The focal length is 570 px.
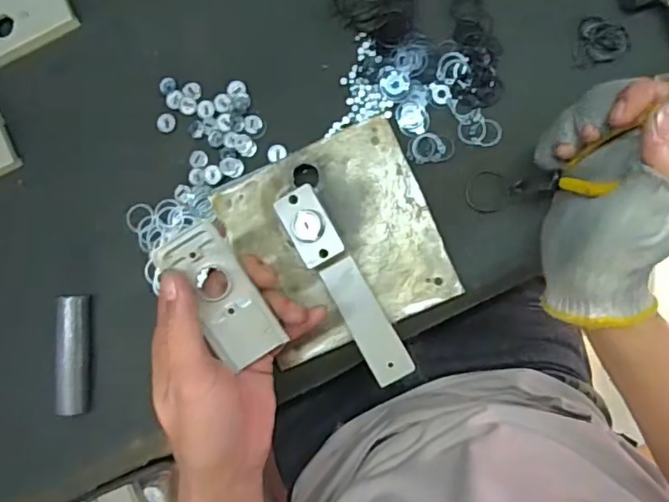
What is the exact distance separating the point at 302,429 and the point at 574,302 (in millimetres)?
366

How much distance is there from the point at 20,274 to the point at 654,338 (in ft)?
1.622

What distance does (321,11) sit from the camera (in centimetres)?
45.7

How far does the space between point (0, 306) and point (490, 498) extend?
428 millimetres

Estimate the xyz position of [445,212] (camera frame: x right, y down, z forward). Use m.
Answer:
(0.087, -0.030, 0.445)

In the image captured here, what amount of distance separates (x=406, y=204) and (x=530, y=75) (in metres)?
0.141

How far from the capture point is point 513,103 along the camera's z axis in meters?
0.440

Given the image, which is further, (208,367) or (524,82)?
(524,82)

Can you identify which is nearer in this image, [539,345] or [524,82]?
[524,82]

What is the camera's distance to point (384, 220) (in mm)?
427

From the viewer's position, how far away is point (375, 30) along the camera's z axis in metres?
0.449

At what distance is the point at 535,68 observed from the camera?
1.440 ft

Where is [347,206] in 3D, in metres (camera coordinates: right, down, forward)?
(0.010, -0.034, 0.430)

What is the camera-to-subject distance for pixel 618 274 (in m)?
0.319

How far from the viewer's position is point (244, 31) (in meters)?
0.469

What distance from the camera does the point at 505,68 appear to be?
442mm

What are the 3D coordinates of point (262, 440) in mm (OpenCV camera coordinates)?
(-45, 120, 361)

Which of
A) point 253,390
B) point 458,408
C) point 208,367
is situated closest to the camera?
point 208,367

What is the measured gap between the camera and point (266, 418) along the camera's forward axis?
14.46 inches

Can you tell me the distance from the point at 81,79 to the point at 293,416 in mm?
398

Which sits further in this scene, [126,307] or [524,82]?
[126,307]

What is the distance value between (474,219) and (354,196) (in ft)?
0.316

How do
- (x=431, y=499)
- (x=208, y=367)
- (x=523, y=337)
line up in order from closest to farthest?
(x=208, y=367) → (x=431, y=499) → (x=523, y=337)
